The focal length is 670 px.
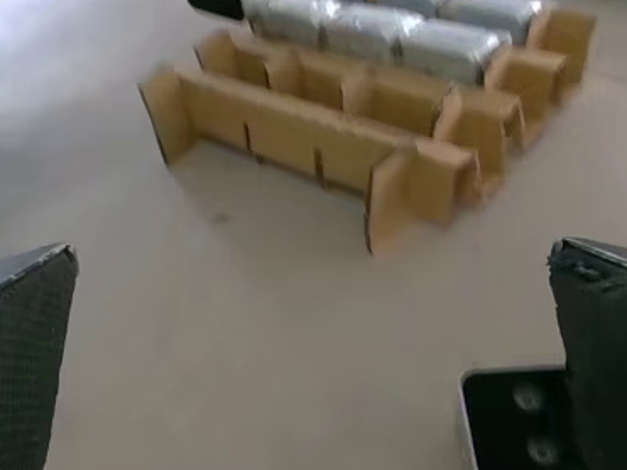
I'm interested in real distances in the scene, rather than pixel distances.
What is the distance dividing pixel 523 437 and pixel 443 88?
0.562 ft

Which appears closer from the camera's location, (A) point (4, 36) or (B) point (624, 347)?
(B) point (624, 347)

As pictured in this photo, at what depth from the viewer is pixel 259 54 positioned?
359mm

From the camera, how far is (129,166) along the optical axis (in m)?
0.362

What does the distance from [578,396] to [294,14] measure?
308mm

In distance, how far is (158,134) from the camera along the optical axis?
0.347m

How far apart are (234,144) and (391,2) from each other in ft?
0.396

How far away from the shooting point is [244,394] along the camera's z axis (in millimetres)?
246

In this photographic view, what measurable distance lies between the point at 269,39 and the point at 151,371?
205mm

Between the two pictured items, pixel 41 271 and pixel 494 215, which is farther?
pixel 494 215

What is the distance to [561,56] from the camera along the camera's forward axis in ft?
1.076

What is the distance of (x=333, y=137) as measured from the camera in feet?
1.021

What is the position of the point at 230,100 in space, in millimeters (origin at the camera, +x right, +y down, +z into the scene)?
(-43, -69, 339)

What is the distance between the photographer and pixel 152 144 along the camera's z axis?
0.375 meters

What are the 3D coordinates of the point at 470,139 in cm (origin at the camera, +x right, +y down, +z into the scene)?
(7.1, -4.4, 30.9)

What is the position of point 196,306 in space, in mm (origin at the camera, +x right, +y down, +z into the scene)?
(-49, 30, 280)

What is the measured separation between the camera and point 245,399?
244 millimetres

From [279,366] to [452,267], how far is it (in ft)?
0.273

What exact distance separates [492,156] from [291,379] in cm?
13.9

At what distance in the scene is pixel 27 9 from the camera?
1.817 feet

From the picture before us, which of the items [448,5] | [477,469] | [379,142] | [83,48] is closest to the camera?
[477,469]

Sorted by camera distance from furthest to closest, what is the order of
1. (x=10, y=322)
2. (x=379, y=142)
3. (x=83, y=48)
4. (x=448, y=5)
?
(x=83, y=48) > (x=448, y=5) > (x=379, y=142) > (x=10, y=322)

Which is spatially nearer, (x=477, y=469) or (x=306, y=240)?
(x=477, y=469)
